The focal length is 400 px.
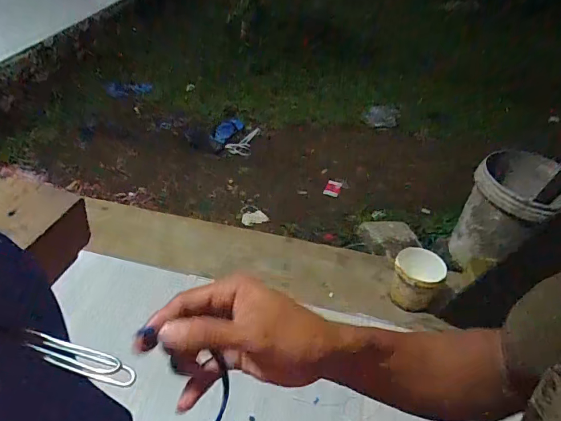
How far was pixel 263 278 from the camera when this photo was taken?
1.13 m

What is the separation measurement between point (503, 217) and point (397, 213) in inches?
18.04

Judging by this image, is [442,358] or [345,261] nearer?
[442,358]

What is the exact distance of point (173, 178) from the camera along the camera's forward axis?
1676 millimetres

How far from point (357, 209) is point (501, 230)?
544 mm

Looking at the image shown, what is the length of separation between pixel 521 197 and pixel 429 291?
1.497 feet

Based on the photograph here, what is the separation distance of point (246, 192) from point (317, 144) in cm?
39.1

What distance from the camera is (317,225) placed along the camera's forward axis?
164.9 centimetres

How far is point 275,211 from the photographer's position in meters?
1.68

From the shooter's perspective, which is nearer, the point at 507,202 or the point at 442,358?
the point at 442,358

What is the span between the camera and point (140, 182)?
1.68 metres

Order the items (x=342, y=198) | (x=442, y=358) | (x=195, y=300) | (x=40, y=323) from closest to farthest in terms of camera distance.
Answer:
1. (x=40, y=323)
2. (x=195, y=300)
3. (x=442, y=358)
4. (x=342, y=198)

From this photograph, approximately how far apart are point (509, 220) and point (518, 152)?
0.20 m

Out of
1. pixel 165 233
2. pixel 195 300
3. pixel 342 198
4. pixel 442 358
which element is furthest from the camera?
pixel 342 198

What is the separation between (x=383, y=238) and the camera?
1477 mm

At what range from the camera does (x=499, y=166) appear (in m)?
1.23

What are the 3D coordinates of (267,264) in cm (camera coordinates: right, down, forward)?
(-3.8, 15.5, 114.7)

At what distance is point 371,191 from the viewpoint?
1555mm

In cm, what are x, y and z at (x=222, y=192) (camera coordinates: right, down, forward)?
(-24.5, -7.6, 170.4)

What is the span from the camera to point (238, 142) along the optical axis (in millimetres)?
1884

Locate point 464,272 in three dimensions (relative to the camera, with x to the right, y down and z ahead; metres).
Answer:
(0.510, 0.171, 1.115)

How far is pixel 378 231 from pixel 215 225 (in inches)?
24.15
